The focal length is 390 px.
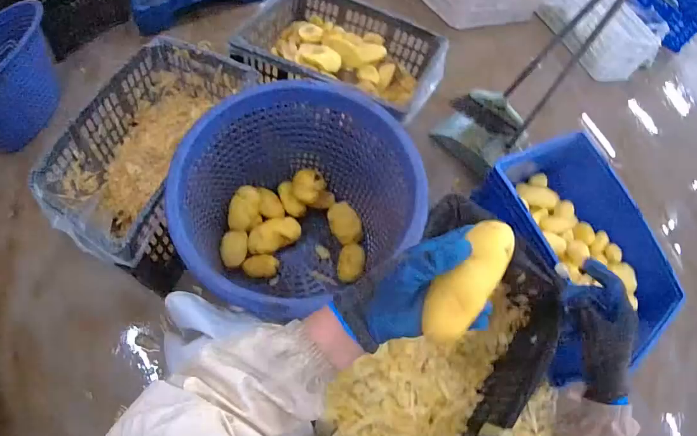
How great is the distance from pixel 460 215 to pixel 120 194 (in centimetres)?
87.2

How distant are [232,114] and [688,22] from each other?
10.563 ft

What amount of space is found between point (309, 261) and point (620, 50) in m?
1.732

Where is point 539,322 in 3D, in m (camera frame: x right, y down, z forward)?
(0.395, 0.216, 0.721)

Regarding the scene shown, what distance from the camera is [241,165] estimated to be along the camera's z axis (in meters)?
0.865

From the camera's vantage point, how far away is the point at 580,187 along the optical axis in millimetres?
1030

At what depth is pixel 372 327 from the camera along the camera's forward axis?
0.352 m

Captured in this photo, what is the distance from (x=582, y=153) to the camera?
98.9 centimetres

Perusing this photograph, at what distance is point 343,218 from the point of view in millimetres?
1012

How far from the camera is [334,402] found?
1.821ft

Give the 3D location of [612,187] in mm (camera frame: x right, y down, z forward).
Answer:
(762, -104, 948)

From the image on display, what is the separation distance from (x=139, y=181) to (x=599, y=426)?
1.078 metres

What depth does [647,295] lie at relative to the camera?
0.866 m

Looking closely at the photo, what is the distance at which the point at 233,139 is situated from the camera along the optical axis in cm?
78.1

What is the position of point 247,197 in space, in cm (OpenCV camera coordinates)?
(-24.3, -5.2, 92.2)

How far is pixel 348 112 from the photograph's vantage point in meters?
0.798
